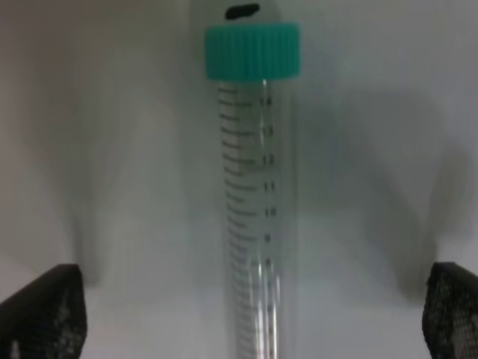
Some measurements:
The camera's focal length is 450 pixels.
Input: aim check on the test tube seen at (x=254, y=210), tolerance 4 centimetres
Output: yep
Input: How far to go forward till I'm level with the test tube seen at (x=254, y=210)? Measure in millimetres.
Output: 16 millimetres ahead.
